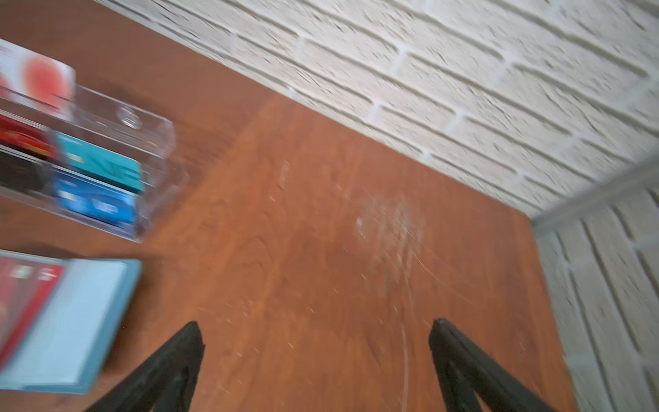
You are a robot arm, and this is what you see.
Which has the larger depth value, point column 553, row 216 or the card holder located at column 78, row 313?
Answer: Point column 553, row 216
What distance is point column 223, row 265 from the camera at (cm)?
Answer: 29.0 cm
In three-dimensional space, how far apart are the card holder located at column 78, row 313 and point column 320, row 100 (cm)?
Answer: 46.1 cm
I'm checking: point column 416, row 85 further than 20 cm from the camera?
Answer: Yes
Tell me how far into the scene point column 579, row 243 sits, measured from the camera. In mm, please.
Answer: 425 mm
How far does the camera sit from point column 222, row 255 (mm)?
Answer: 296 mm
